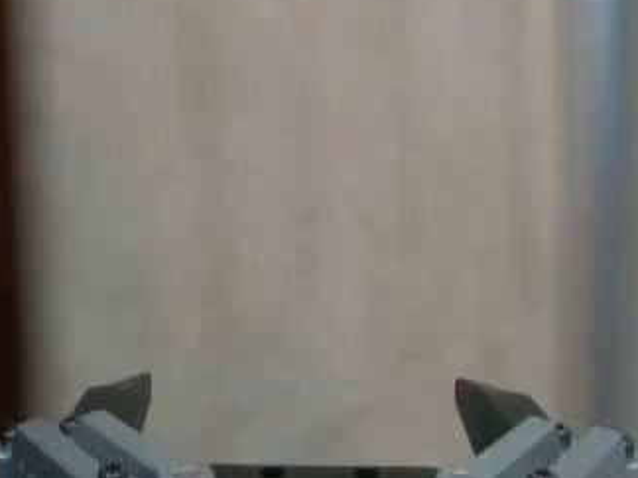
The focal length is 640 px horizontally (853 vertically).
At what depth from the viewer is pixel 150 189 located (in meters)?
0.274

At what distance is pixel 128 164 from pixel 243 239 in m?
0.069

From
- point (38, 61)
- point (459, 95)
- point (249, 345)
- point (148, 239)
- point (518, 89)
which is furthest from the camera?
point (518, 89)

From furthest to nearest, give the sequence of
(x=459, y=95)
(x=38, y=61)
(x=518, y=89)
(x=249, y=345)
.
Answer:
(x=518, y=89) → (x=459, y=95) → (x=249, y=345) → (x=38, y=61)

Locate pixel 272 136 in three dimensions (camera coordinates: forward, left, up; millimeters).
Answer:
(324, 25, 39)

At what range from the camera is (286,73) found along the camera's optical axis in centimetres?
32.9

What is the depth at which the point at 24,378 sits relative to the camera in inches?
9.39

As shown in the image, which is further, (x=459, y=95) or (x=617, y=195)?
(x=617, y=195)

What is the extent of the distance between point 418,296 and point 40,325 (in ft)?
0.825

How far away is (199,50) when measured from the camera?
0.946 ft

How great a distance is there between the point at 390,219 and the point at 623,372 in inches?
11.89

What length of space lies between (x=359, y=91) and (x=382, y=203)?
0.055 m

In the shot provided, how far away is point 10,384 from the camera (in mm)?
235

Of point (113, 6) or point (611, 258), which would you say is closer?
point (113, 6)

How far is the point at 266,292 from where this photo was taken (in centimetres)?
32.7

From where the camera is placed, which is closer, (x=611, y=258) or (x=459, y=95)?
(x=459, y=95)

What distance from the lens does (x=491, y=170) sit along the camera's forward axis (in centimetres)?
48.9

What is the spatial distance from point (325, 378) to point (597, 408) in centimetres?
32.2

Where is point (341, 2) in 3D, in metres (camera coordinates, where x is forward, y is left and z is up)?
(0.356, -0.011, 0.100)

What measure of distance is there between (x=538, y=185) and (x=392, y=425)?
22.9 centimetres

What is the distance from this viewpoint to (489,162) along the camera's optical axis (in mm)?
486

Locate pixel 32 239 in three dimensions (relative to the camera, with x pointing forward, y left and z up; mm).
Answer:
(238, 111, 0)

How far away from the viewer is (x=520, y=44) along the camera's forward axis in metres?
0.513
